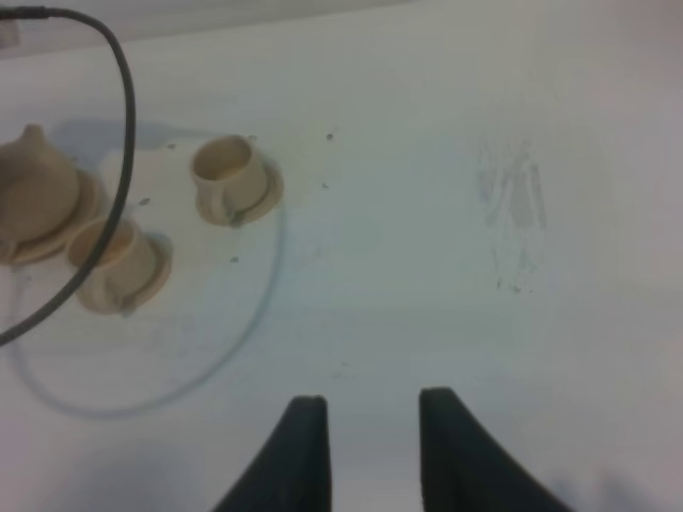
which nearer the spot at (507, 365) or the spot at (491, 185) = The spot at (507, 365)
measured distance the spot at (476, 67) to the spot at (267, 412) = 38.7 cm
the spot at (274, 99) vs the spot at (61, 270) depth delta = 10.4 cm
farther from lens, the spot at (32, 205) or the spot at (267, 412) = The spot at (32, 205)
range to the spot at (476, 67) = 61.5 cm
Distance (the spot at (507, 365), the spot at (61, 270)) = 36.3 cm
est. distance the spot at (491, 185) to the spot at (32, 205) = 37.2 cm
